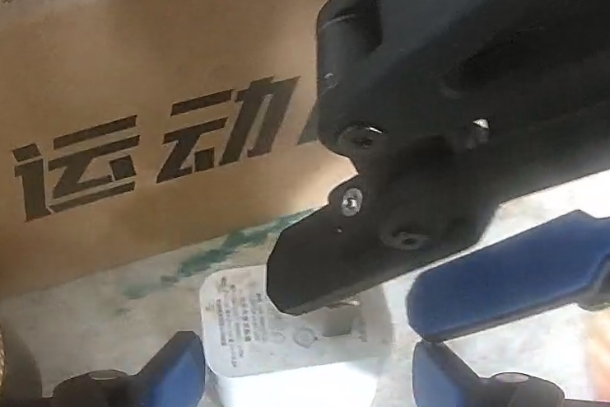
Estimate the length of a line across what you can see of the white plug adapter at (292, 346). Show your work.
Actual span ~ 3.8 cm
Edges: (203, 350), (392, 342)
Span in pixels = sqrt((392 - 203)**2 + (350 - 342)**2) = 189 px
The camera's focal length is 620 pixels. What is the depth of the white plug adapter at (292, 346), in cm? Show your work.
Distance from the camera = focal length * actual span / span in pixels = 620 * 3.8 / 189 = 12.5 cm
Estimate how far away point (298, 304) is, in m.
0.11
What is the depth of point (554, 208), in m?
0.21
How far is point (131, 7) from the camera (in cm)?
11.2
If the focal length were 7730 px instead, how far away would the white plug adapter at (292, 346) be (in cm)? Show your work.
Distance from the camera = focal length * actual span / span in pixels = 7730 * 3.8 / 189 = 155.4 cm
